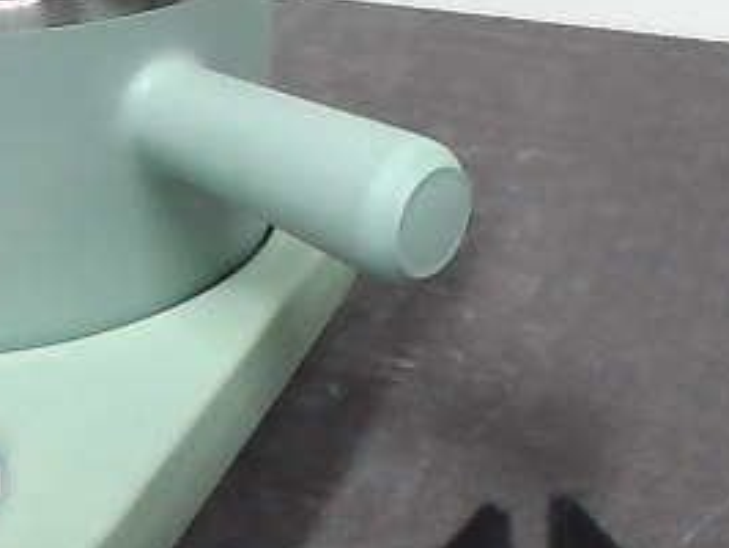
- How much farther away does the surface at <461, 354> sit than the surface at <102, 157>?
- Approx. 11.5cm
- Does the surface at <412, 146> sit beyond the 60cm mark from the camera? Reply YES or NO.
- NO
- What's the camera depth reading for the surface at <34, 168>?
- Approx. 29.3cm
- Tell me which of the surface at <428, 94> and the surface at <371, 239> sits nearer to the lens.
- The surface at <371, 239>
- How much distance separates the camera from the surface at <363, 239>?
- Approx. 25.4cm
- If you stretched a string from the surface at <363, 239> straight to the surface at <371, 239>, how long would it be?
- Approx. 0.2cm
